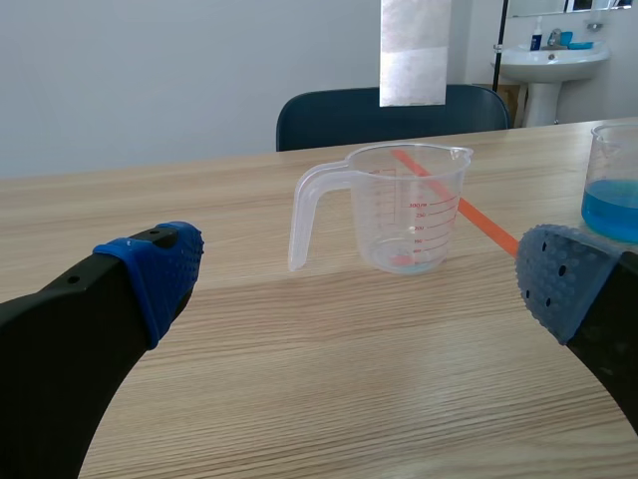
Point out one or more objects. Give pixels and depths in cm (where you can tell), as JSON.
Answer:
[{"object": "dark chair", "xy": [389, 112]}, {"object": "blue beaker", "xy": [615, 184]}, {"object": "sink", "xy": [557, 65], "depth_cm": 205.8}]

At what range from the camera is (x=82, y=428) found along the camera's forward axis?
0.237 feet

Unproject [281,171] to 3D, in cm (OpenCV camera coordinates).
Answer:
(-6.0, -11.1, 57.6)

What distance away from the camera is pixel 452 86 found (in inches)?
29.90

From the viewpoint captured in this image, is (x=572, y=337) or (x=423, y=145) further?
(x=423, y=145)

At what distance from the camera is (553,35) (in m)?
2.181

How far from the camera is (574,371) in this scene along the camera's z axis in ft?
0.728

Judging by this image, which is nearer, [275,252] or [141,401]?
[141,401]

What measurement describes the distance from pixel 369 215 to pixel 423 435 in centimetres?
15.7

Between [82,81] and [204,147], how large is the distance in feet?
0.991

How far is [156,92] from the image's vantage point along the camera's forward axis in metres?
0.946

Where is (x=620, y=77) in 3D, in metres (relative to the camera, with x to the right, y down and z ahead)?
(1.578, -0.897, 2.055)

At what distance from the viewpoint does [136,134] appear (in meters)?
0.951

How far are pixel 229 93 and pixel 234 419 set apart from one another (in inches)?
38.00

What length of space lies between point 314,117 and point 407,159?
0.451 meters

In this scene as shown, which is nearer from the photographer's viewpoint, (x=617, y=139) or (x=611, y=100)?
(x=617, y=139)

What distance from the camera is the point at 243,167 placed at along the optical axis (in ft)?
1.995

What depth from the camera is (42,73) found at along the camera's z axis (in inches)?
33.87
